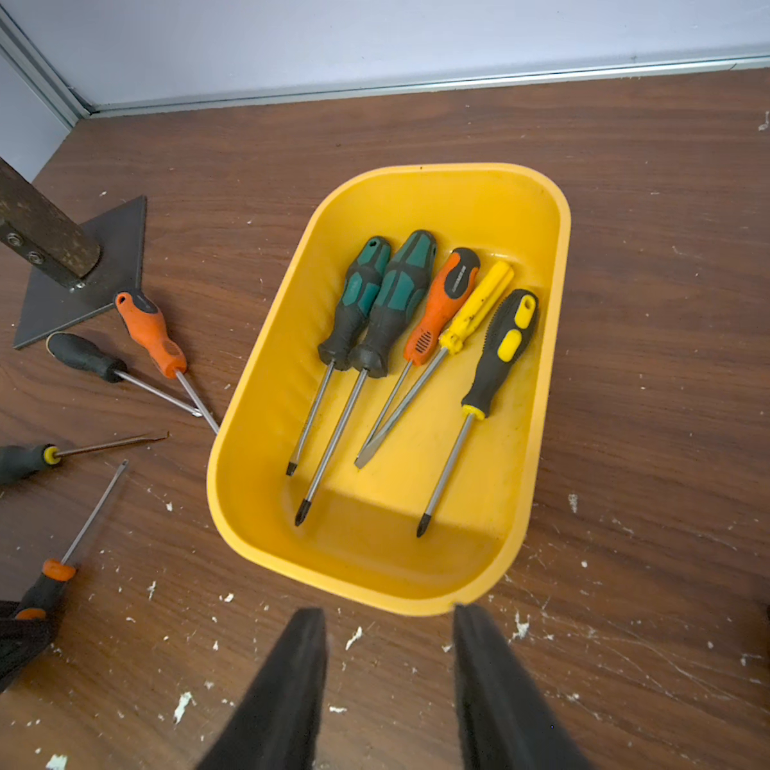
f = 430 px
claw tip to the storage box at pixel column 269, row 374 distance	7.8 inches.
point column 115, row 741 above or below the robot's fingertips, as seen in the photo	Below.
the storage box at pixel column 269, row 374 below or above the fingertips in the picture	Above.
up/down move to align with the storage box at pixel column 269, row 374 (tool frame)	Down by 1.0 inches.
